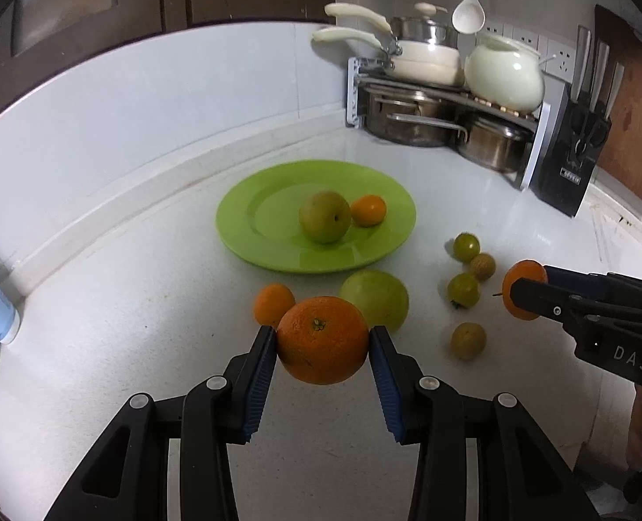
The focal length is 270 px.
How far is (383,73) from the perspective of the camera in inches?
18.18

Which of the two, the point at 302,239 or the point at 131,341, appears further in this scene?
the point at 302,239

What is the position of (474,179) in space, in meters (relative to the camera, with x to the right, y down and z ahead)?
(0.264, -0.141, 0.395)

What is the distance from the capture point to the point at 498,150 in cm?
40.0

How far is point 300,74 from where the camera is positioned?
426 millimetres

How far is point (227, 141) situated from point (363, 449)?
445mm

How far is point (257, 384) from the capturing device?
79 millimetres

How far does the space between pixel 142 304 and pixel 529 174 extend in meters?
0.567

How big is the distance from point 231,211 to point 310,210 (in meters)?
0.105

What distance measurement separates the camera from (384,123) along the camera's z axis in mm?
476

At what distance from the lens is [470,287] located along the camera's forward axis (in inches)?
7.72

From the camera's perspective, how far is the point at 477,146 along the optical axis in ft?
1.389

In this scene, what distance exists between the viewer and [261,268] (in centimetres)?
24.8

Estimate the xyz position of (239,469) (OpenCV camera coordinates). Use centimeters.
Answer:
(-5.0, 12.7, 12.2)

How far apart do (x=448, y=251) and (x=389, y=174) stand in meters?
0.180

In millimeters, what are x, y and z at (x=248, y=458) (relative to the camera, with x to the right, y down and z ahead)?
(-45, 121, 128)

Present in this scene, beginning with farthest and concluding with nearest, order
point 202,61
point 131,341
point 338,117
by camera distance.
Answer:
point 338,117
point 202,61
point 131,341

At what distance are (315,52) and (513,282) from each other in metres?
0.524

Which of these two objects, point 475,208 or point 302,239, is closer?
point 302,239

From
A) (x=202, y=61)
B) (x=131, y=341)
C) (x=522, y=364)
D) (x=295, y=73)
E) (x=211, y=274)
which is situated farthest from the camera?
(x=295, y=73)

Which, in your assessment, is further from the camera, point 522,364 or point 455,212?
point 455,212

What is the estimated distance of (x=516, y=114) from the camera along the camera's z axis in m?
0.313

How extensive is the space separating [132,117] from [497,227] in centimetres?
51.2
